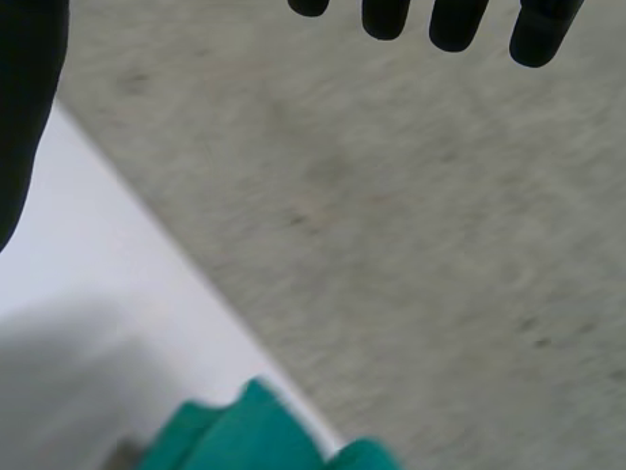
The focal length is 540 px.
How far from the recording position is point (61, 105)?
501mm

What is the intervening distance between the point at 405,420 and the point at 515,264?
0.18 m

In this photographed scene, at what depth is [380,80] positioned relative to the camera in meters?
0.48

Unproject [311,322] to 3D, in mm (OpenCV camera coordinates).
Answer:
(-2, 84, 516)

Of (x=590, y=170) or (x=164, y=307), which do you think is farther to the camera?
(x=590, y=170)

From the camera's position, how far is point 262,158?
1.638 feet

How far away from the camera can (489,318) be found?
1.656 ft

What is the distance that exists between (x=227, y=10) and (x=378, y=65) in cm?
14.7

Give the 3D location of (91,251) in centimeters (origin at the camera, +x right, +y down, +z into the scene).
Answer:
(-15.1, 1.2, 35.7)

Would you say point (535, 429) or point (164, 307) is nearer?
point (164, 307)

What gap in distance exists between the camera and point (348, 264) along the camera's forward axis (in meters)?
0.51

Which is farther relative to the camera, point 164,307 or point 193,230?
point 193,230

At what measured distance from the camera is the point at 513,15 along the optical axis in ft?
1.54

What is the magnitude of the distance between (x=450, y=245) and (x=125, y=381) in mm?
318

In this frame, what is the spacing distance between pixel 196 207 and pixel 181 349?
0.17m

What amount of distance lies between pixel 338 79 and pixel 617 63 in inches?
9.44

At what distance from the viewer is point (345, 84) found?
486 mm

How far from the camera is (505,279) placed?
49.9 centimetres

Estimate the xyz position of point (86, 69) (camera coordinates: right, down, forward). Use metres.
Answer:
(-0.218, -0.158, 0.499)

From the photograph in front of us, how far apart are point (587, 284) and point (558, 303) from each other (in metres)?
0.03

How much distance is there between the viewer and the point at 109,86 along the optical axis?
1.639 ft
